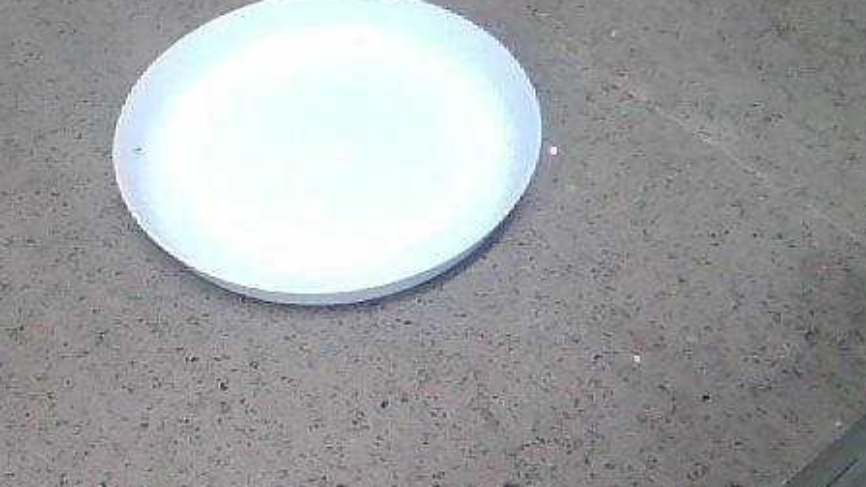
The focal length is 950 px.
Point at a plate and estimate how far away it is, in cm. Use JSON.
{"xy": [325, 145], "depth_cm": 42.5}
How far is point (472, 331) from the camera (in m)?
0.368
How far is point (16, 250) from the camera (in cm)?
41.1
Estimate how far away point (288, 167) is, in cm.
42.0
